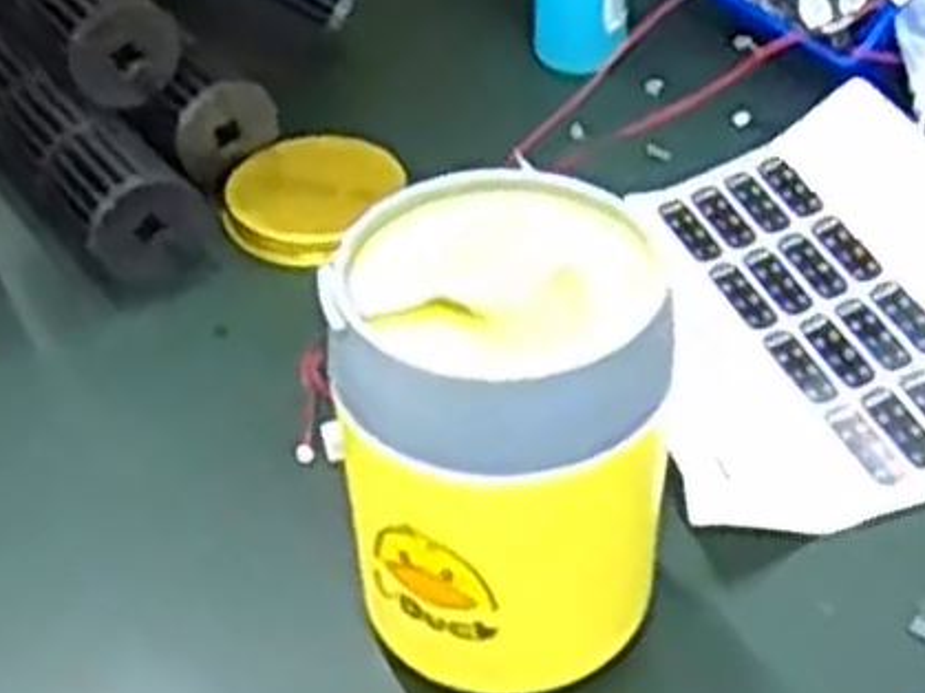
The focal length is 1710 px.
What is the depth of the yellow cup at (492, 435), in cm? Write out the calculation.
Edges: (492, 169), (492, 692)
Real size ≈ 14.8 cm
Size in the image = 692 - 169 = 523 px
Depth = focal length * real size / size in the image = 1710 * 14.8 / 523 = 48.4 cm
